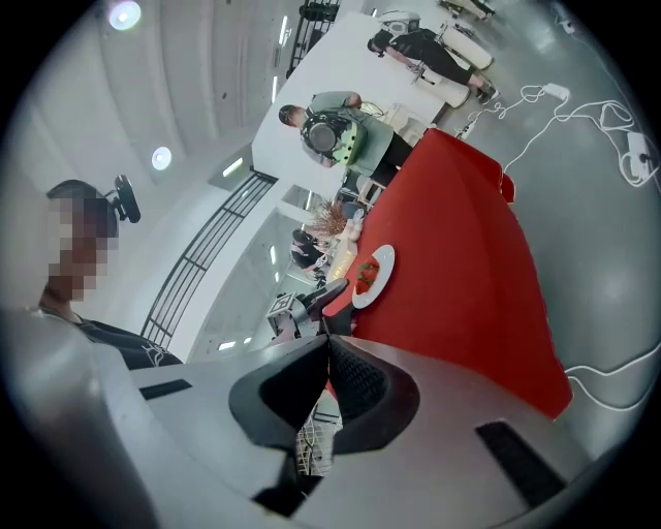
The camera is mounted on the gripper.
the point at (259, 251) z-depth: 4.00 m
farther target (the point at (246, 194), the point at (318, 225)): the point at (246, 194)
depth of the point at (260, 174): 3.99 m
